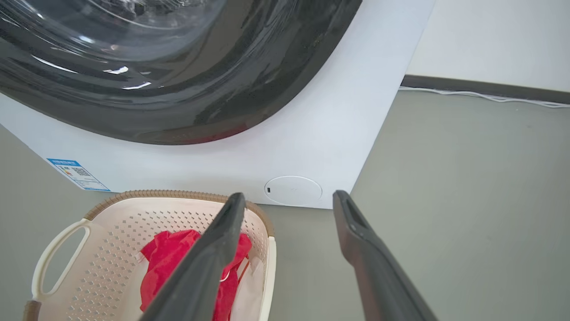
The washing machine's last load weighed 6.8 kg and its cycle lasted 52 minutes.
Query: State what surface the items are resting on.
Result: A plain grey floor
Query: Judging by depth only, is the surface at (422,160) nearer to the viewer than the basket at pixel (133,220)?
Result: No
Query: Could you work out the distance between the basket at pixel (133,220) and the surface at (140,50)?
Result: 11.2 in
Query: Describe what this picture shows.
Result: A gripper's two dark fingers reach toward a beige laundry basket holding red fabric, in front of a white front-loading washing machine on a grey floor.
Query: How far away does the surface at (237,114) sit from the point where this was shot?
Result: 9.0 in
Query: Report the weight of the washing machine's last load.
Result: The washing machine's last load weighed 6.8 kg.
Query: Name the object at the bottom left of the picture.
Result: A beige laundry basket
